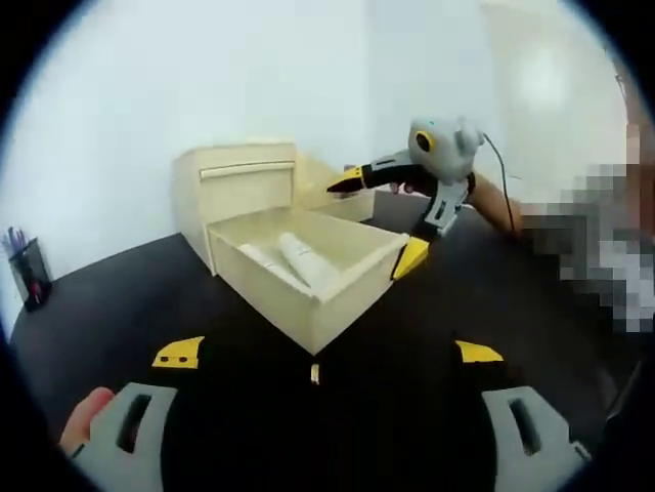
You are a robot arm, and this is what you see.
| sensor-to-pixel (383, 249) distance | 6.6 in. |
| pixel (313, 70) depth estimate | 18.9 in. |
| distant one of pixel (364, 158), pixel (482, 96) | Pixel (364, 158). |
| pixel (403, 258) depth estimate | 7.9 in. |
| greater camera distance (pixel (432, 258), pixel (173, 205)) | Pixel (173, 205). |
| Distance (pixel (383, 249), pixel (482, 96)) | 29.6 in. |
